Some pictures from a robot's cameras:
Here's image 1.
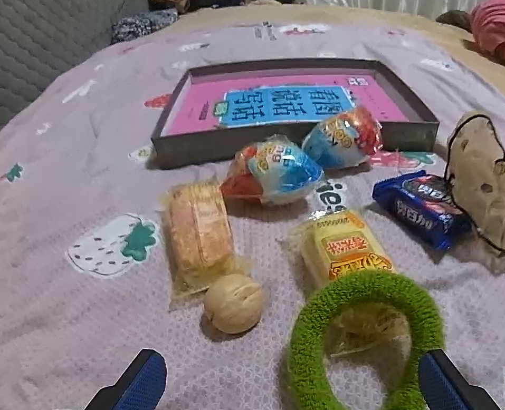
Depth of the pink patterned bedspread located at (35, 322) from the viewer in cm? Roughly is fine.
19 centimetres
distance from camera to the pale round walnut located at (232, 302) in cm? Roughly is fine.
17 centimetres
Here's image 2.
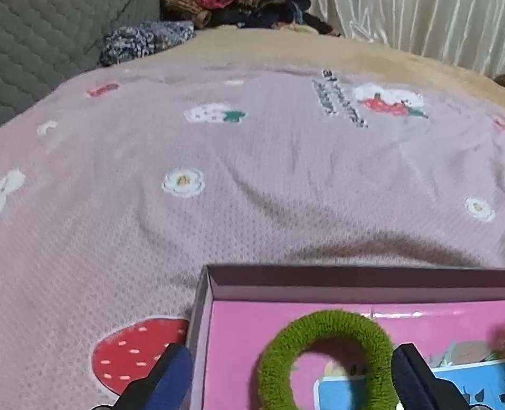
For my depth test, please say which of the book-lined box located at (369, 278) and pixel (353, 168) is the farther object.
pixel (353, 168)
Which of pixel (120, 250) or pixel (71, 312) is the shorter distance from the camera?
pixel (71, 312)
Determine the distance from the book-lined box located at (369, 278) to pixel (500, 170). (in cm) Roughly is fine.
30 centimetres
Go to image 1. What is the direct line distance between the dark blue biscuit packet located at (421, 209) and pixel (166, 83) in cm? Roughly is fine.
47 centimetres
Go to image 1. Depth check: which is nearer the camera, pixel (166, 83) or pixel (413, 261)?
pixel (413, 261)
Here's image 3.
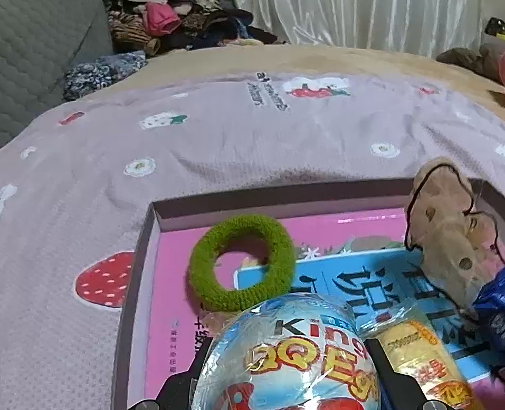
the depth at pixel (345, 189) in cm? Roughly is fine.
26 centimetres
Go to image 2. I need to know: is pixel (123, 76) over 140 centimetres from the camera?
nope
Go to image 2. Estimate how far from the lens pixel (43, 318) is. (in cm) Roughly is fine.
17 centimetres
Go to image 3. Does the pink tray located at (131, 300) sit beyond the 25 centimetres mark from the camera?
nope
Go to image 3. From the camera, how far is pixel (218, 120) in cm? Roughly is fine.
45 centimetres
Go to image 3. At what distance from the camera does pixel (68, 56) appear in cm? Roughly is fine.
91 centimetres
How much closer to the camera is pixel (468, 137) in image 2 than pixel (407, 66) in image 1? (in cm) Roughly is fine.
13 centimetres
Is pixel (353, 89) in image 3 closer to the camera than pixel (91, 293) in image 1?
nope
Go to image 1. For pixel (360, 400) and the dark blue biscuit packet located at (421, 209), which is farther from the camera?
the dark blue biscuit packet located at (421, 209)
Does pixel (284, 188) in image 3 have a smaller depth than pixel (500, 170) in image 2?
yep
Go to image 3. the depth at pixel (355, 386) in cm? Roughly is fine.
6 centimetres
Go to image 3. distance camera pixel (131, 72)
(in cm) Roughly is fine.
102 centimetres
